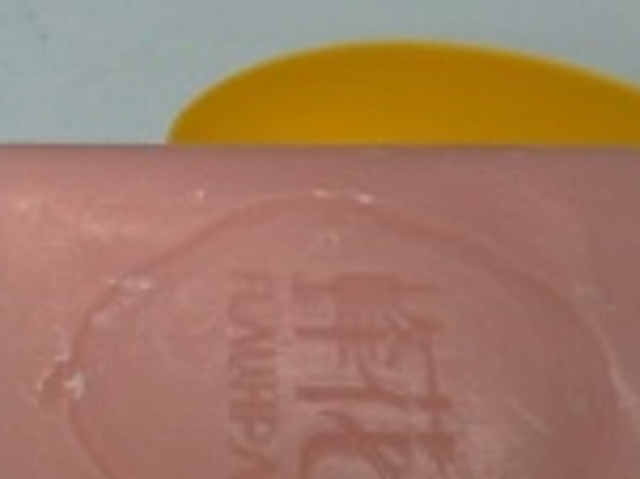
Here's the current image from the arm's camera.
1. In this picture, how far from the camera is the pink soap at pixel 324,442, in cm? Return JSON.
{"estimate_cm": 7.1}
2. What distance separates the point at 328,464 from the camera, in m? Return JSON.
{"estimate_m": 0.070}
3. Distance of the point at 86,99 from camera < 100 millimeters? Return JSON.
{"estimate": false}
